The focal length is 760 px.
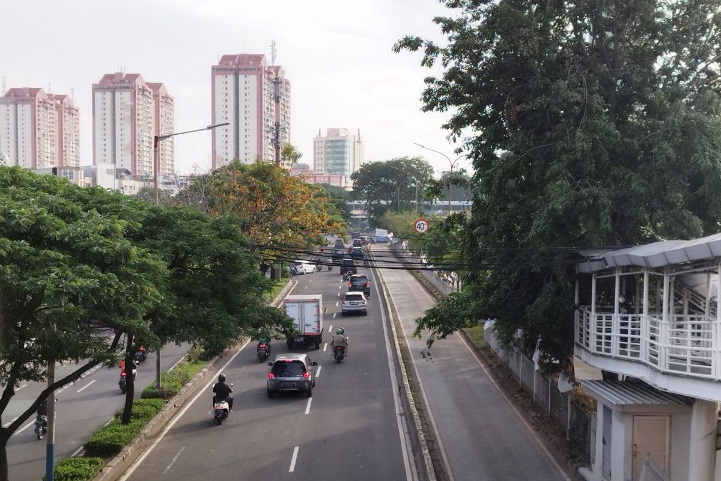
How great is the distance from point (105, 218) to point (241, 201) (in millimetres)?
23500

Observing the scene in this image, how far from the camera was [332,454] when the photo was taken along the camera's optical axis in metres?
17.5

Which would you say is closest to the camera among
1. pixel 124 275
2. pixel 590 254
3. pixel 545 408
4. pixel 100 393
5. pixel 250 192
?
pixel 124 275

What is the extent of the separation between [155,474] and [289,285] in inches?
1519

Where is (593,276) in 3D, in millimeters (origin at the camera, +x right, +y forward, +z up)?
(4763, 15602, -744)

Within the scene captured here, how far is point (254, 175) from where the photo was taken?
37.3m

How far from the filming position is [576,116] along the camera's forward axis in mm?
16703

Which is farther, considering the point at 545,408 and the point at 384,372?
the point at 384,372

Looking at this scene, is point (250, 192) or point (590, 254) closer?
point (590, 254)

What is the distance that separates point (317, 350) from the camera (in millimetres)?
32812

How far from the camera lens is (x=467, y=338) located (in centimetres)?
3356

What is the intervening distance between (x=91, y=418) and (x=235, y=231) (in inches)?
320

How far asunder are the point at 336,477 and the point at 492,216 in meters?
6.97

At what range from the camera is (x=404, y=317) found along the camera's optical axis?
40500 mm

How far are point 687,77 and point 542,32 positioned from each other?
11.1ft

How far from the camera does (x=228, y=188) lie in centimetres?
3641

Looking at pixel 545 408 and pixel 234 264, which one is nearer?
pixel 234 264

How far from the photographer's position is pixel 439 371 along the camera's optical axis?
27.1 meters

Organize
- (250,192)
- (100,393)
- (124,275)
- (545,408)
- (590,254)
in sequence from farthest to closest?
(250,192)
(100,393)
(545,408)
(590,254)
(124,275)

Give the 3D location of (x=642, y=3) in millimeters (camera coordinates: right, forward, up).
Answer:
(6017, 16266, 5056)

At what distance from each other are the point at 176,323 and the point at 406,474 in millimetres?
5722

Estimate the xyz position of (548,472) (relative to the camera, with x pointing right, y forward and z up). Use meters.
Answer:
(4.01, 16.23, -4.93)

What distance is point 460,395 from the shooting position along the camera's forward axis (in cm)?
2352
